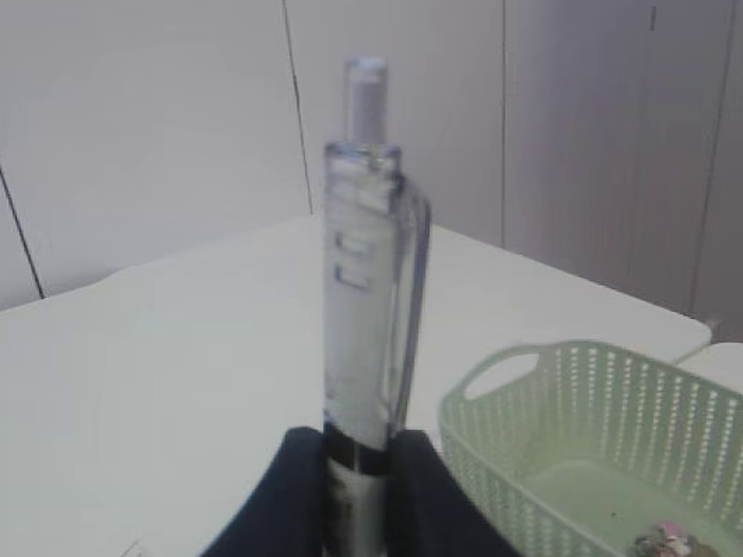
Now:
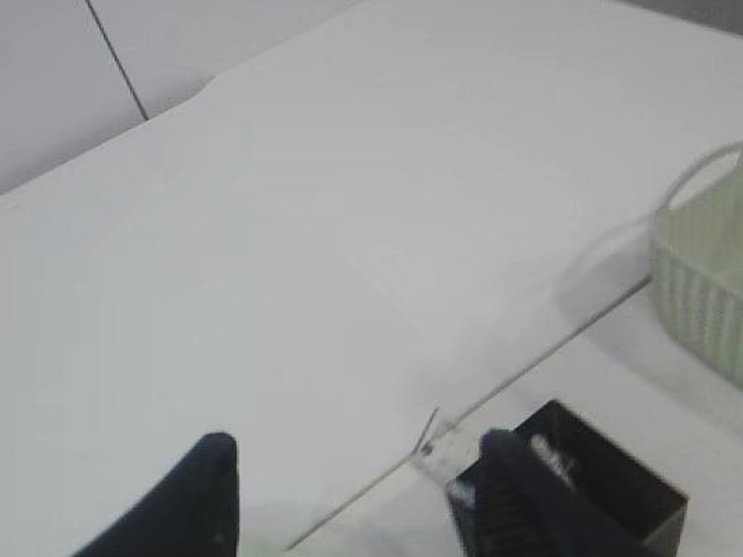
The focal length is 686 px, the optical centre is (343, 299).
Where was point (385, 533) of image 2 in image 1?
out of view
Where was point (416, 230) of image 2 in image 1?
[257, 413]
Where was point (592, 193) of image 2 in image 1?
[430, 396]
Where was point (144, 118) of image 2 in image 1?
[40, 296]
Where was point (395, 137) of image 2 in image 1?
[266, 332]
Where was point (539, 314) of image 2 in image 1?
hidden
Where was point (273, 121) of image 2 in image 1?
[159, 309]
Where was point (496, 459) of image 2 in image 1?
on the gripper
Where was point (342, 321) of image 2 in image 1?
[152, 495]
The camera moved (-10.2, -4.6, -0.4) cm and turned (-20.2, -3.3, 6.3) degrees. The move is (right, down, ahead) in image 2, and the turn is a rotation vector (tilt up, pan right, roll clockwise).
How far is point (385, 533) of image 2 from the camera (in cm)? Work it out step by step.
In image 1: out of view, so can't triangulate
Estimated depth ≈ 41.1 cm
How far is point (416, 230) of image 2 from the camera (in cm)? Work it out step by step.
In image 1: (257, 413)
Lens distortion: small
With the camera's turn undone = (257, 413) rotated by (20.2, 3.3, -6.3) degrees = (297, 176)
Disparity in x = 297 − 416 = -119 px
Pixels from centre = 297 − 343 = -46 px
Depth = (focal length × move right − pixels from centre × move ahead) ÷ disparity = (686 × (-10.2) − (-46) × (-0.4)) ÷ (-119) = (-6997.2 − 18.4) ÷ (-119) = -7015.6 ÷ (-119) = 59.0 cm
